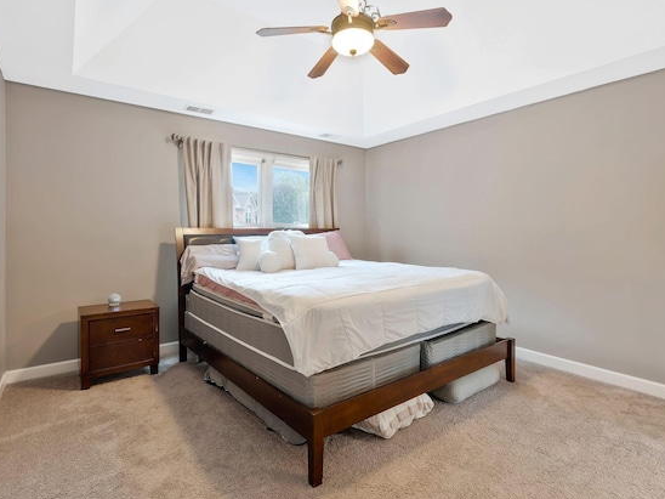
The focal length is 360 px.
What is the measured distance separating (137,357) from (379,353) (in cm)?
209

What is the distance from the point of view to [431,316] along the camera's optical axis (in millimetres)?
2339

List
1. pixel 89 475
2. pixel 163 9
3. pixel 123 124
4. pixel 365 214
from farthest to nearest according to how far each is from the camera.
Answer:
pixel 365 214 > pixel 123 124 > pixel 163 9 > pixel 89 475

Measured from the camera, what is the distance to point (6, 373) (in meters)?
2.91

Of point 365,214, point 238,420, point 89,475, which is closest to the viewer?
point 89,475

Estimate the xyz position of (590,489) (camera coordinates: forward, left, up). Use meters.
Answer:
(1.73, -1.22, -1.14)

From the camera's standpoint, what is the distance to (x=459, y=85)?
3.45 m

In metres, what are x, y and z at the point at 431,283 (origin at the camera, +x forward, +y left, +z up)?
(2.47, -0.67, -0.23)

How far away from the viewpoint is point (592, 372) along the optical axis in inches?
121

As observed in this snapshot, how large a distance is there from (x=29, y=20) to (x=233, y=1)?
1.39m

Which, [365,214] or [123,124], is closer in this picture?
[123,124]

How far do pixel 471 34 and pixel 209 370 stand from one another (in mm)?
3523

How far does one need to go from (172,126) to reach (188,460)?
3.03m

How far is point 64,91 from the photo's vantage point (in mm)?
3115

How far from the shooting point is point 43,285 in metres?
3.06

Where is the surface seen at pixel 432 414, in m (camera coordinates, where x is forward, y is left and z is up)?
(2.43, -0.66, -1.10)

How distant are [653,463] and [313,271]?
95.6 inches

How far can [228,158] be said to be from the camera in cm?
392

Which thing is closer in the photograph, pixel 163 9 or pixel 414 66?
pixel 163 9

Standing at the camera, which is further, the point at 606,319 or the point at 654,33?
the point at 606,319

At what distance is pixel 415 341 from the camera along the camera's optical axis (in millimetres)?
2336

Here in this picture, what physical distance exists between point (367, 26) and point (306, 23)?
1346 millimetres

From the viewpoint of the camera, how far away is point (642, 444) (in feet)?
6.86
